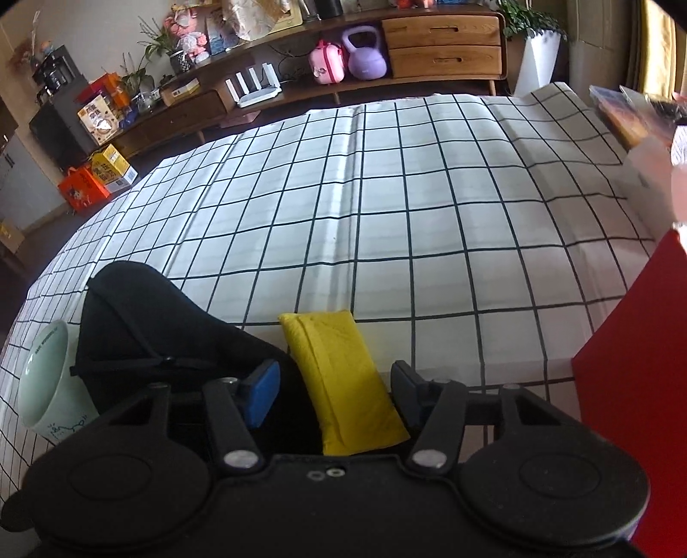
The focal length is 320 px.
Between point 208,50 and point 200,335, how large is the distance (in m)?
1.90

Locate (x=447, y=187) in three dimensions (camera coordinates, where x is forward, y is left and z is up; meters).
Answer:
(0.240, -0.089, 0.085)

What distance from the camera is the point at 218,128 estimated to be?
5.311 feet

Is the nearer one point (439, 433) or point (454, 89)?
point (439, 433)

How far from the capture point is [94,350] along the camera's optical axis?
126 millimetres

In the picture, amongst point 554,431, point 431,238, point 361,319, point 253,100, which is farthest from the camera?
point 253,100

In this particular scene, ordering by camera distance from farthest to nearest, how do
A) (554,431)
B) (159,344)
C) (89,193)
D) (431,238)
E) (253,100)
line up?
(89,193) > (253,100) > (431,238) > (159,344) > (554,431)

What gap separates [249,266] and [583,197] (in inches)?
10.99

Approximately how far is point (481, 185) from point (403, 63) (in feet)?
4.09

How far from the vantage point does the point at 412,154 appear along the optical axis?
27.7cm

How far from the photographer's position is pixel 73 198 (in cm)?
174.3

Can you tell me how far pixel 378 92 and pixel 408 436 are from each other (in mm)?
1590

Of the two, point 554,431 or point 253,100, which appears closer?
point 554,431

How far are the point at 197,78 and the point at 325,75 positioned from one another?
72.0 cm

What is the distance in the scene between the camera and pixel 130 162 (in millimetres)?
1736

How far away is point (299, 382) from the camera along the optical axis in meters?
0.16

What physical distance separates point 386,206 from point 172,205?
0.864ft

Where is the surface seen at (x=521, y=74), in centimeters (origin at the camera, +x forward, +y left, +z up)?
(100.8, -82.3, 97.7)

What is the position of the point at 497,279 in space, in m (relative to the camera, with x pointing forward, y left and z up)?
(0.183, -0.100, 0.008)

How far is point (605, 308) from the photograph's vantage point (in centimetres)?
14.8

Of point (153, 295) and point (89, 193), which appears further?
point (89, 193)

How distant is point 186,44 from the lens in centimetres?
120.1

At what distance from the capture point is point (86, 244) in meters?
0.38
